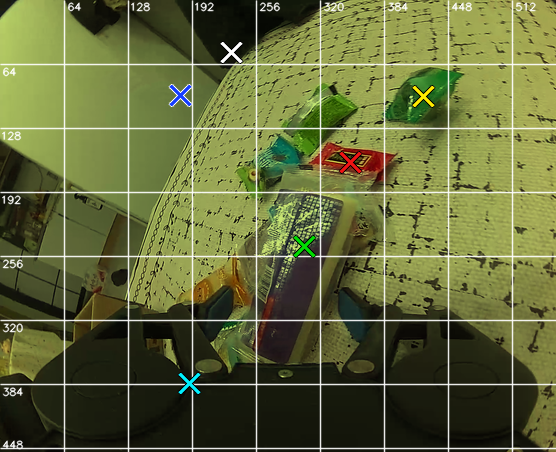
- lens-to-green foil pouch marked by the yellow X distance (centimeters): 12.5
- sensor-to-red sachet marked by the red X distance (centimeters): 17.0
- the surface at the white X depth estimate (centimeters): 42.6
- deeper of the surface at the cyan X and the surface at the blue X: surface at the blue X
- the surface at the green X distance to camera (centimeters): 12.2
